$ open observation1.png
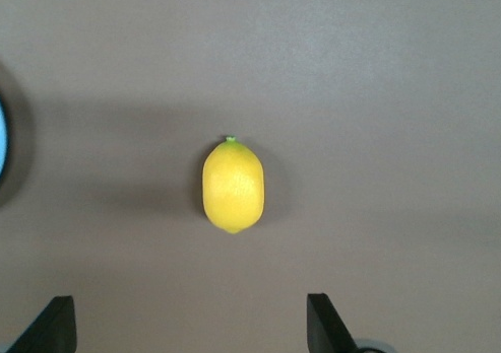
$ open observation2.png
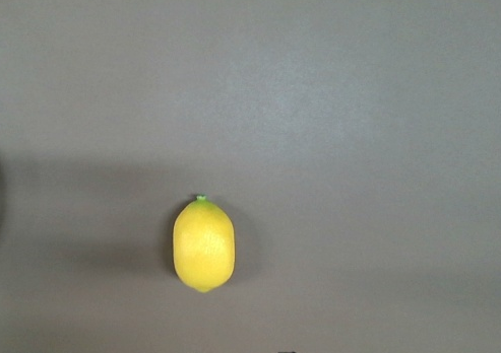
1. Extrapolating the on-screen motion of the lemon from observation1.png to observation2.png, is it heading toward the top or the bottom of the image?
the bottom
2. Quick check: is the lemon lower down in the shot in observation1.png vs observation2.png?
no
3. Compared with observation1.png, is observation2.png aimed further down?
no
